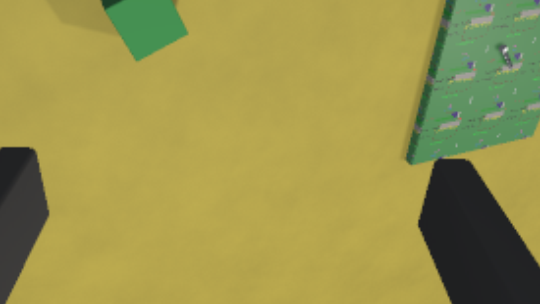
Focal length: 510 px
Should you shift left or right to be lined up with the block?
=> left
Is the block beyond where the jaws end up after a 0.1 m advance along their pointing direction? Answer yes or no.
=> yes
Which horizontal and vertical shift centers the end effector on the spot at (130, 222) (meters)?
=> left by 0.09 m and down by 0.23 m
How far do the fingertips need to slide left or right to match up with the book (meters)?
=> right by 0.24 m
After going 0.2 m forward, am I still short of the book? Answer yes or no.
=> yes
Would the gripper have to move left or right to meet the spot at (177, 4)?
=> left
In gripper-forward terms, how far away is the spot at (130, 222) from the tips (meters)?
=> 0.25 m
